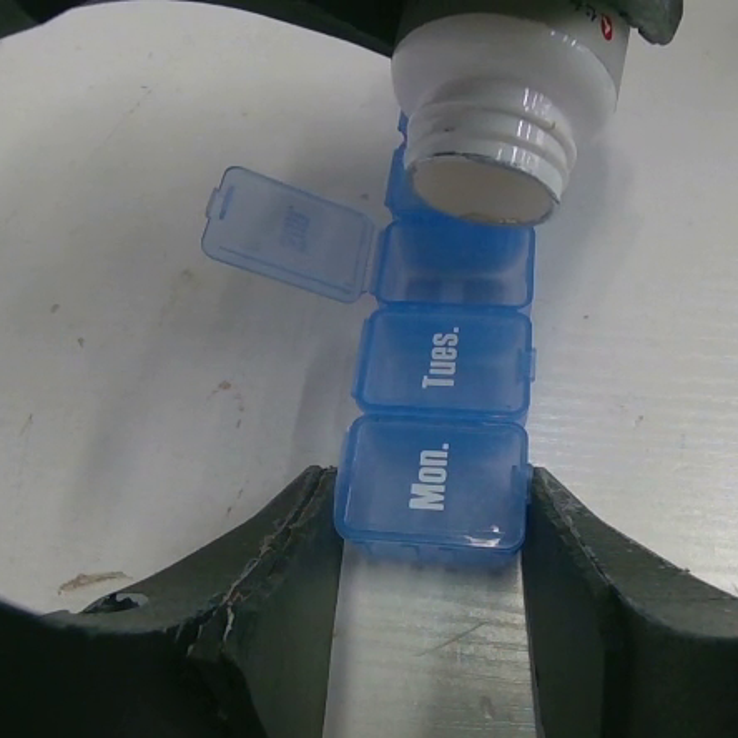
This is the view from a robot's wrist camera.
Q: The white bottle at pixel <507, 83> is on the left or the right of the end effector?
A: Right
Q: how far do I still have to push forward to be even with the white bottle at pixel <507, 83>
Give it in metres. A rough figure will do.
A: 0.05m
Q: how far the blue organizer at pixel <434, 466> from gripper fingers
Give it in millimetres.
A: 16mm
